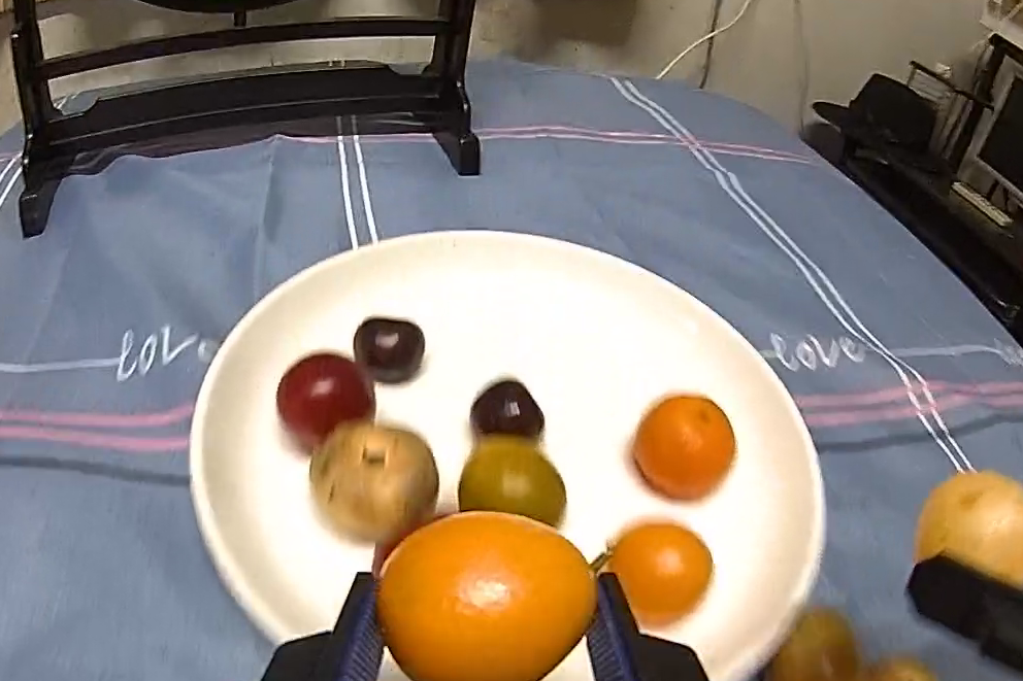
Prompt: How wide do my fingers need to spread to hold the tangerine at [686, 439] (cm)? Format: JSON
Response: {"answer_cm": 4.3}

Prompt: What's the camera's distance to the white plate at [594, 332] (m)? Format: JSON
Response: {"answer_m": 0.320}

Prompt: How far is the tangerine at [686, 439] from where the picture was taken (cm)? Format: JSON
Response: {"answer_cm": 24.1}

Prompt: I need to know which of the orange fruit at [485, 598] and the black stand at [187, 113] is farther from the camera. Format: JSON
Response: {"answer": "black stand"}

